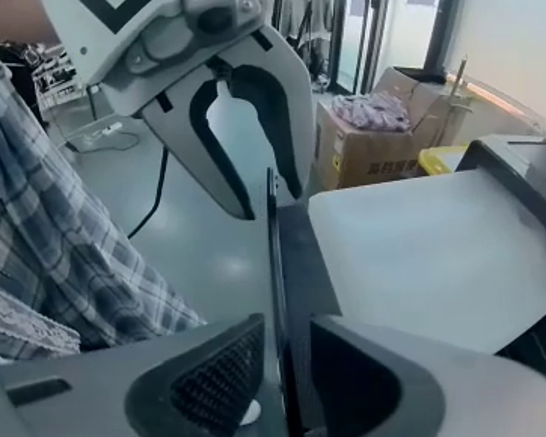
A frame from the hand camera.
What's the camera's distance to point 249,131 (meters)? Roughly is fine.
1.95
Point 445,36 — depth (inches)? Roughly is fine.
39
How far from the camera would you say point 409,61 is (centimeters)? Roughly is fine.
144
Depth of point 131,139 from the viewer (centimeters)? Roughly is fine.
202
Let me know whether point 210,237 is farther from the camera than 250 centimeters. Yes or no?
no
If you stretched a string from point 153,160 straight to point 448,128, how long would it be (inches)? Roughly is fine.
82
